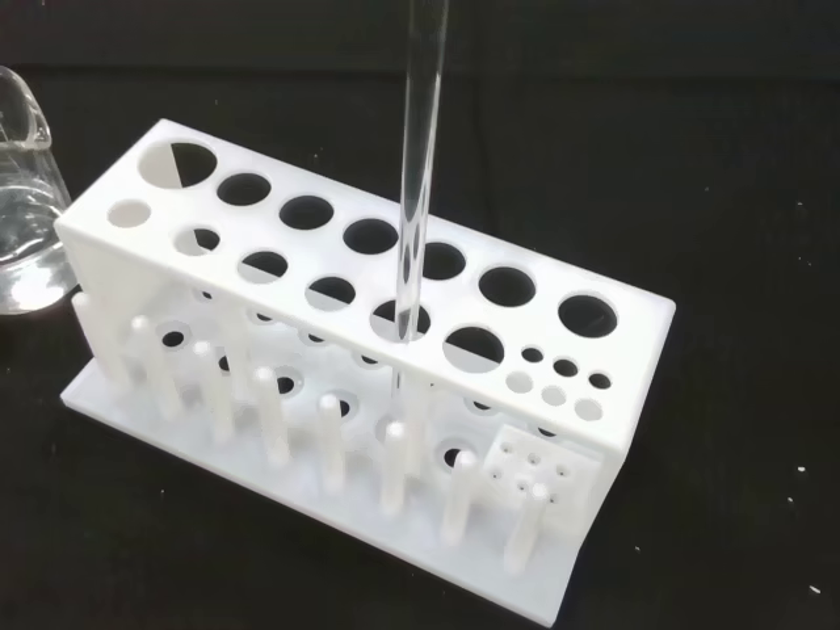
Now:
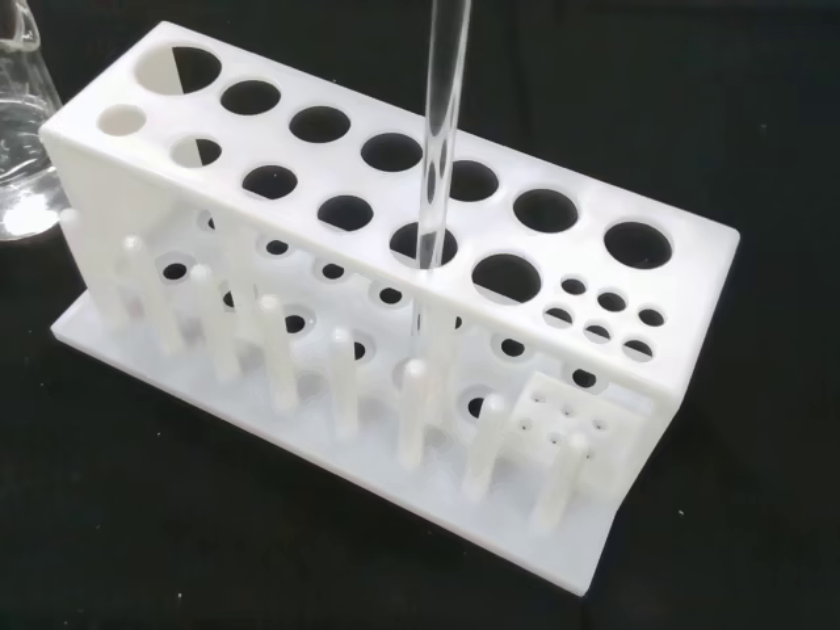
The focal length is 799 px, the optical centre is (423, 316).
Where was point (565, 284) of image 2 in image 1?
[524, 353]
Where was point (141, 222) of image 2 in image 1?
[143, 298]
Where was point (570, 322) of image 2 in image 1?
[529, 387]
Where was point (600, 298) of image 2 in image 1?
[555, 365]
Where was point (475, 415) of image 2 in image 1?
[451, 465]
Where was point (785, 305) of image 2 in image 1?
[726, 355]
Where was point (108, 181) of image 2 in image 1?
[115, 265]
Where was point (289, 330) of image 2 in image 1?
[280, 391]
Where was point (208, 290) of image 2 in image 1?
[208, 363]
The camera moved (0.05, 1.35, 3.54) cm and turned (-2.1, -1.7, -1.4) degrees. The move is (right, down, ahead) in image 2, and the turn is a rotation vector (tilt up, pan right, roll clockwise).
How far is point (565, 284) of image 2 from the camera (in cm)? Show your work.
In image 1: (524, 353)
Lens distortion: small
With the camera's turn undone = (524, 353) rotated by (2.1, 1.7, 1.4) degrees = (547, 327)
Shift in y = 327 - 284 = 43 px
Pixels from centre = 327 - 316 = 11 px
Depth = (focal length × move down - pixels from centre × move ahead) / shift = (799 × 1.35 - 11 × 3.54) / 43 = (1078.65 - 38.94) / 43 = 1039.71 / 43 = 24.2 cm
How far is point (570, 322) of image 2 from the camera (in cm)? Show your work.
In image 1: (529, 387)
Lens distortion: small
With the camera's turn undone = (529, 387) rotated by (2.1, 1.7, 1.4) degrees = (551, 361)
Shift in y = 361 - 322 = 39 px
Pixels from centre = 361 - 316 = 45 px
Depth = (focal length × move down - pixels from centre × move ahead) / shift = (799 × 1.35 - 45 × 3.54) / 39 = (1078.65 - 159.3) / 39 = 919.35 / 39 = 23.6 cm
